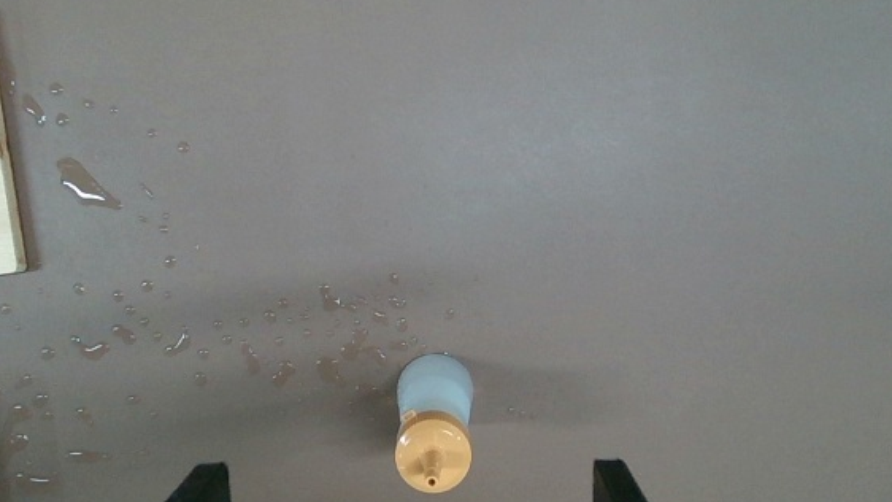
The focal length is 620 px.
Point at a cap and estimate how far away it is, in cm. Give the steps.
Location: (435, 445)
Endpoints: (396, 452), (470, 452)
Span in pixels = 470 - 396 = 74 px
Real span ~ 5.2 cm
Distance from the camera = focal length * real span / span in pixels = 620 * 5.2 / 74 = 43.6 cm
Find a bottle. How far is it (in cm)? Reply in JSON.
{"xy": [435, 385], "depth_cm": 50.4}
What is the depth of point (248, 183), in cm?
56.6
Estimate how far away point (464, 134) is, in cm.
56.8
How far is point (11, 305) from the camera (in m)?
0.569
